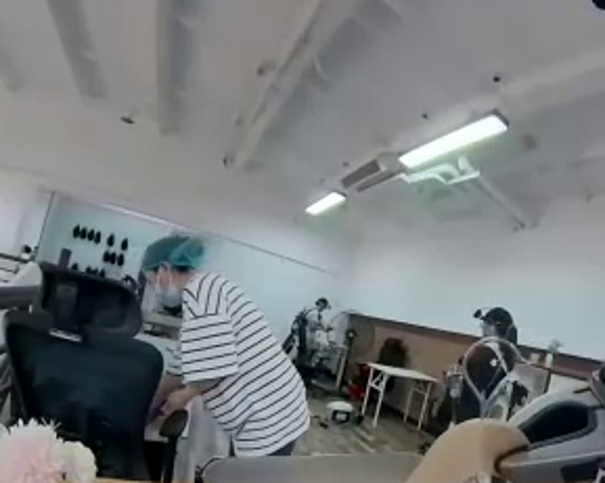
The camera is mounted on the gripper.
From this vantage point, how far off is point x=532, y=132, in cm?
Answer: Roughly 244 centimeters from the viewpoint.
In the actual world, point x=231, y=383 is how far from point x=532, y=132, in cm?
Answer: It's about 307 centimeters.
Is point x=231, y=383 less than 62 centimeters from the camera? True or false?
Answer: False.
